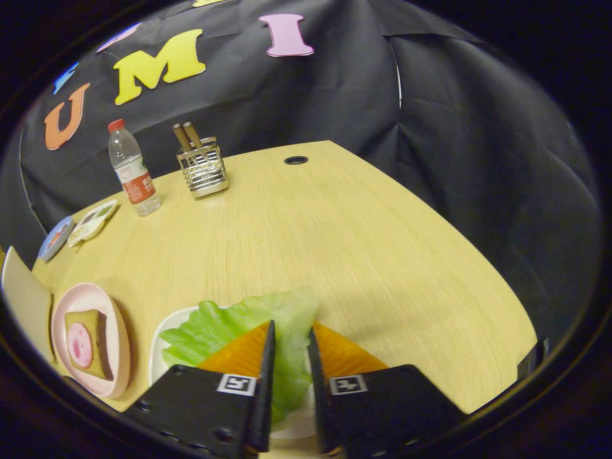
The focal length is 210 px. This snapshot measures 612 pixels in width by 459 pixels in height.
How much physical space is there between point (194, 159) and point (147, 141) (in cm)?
45.7

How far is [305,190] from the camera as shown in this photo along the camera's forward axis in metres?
0.352

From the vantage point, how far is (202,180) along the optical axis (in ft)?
1.115

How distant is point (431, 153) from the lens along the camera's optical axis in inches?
23.46

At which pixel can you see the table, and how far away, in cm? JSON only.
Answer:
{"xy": [331, 241], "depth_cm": 24.4}

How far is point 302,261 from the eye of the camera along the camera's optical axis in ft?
0.726

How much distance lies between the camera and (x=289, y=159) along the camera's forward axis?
0.493 m

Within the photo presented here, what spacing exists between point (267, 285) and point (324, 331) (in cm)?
9.0

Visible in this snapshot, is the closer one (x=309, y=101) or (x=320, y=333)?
(x=320, y=333)

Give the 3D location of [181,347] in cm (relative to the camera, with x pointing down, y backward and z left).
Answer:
(10.7, -11.3, 9.9)

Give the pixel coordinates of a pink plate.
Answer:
[95,293]

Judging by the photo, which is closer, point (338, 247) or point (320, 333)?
point (320, 333)

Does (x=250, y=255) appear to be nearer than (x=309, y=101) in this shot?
Yes

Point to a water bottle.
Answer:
(132,166)

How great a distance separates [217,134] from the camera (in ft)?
1.936

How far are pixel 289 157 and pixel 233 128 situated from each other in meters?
0.291

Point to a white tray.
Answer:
(160,347)

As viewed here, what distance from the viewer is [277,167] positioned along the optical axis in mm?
456

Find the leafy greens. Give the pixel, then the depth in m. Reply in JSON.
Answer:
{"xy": [243, 326], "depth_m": 0.139}

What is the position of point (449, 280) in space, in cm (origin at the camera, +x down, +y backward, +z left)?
(6.3, -18.1, -16.1)

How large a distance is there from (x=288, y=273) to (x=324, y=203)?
0.504 feet

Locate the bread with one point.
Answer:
(88,344)

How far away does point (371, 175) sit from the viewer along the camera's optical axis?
39.3 centimetres
